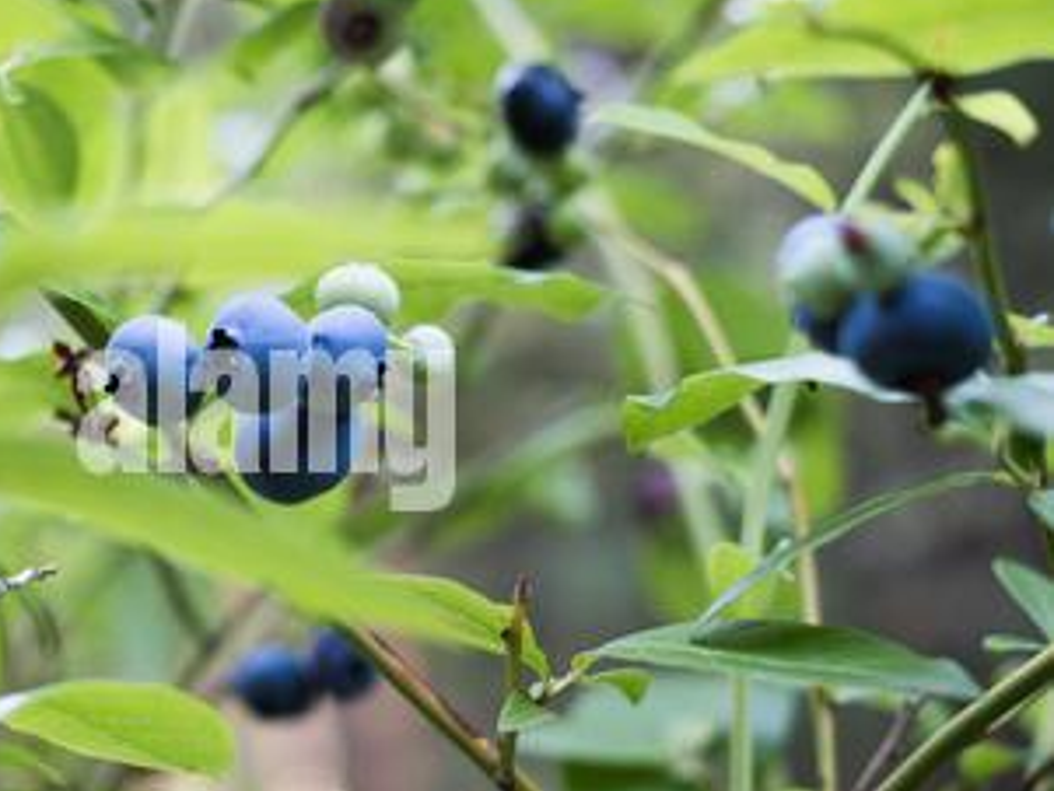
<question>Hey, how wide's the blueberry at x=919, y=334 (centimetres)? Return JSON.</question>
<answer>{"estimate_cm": 1.3}</answer>
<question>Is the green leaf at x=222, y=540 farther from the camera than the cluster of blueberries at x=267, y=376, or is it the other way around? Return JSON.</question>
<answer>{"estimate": "cluster of blueberries"}</answer>
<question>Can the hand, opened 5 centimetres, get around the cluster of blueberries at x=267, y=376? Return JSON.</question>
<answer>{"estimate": true}</answer>
